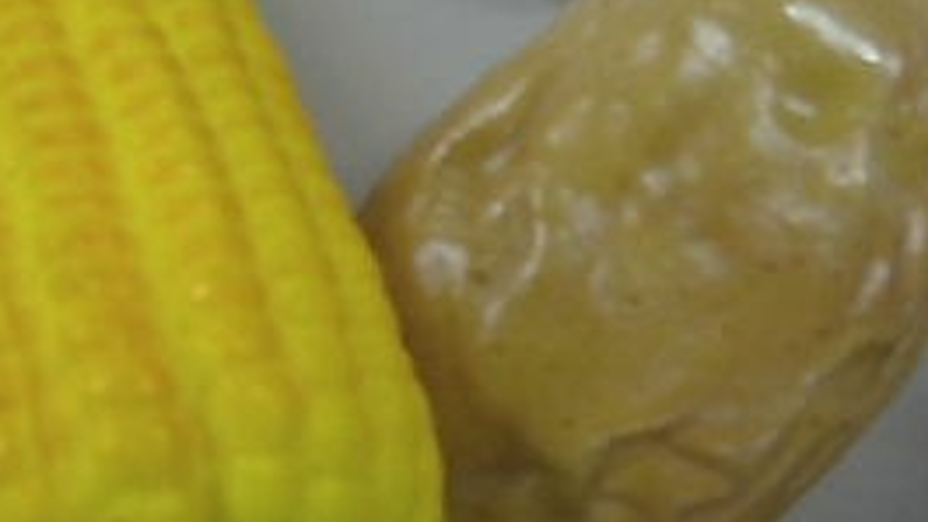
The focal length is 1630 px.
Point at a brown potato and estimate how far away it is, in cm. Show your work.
Location: (674, 246)
Edge pixels: (438, 123), (841, 450)
Size in the image = sqrt((841 - 438)^2 + (450 - 123)^2) = 519 px
True size ≈ 5.3 cm
Distance = focal length * true size / size in the image = 1630 * 5.3 / 519 = 16.6 cm
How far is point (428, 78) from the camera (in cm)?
23.4
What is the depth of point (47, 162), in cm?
14.4
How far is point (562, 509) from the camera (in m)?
0.16
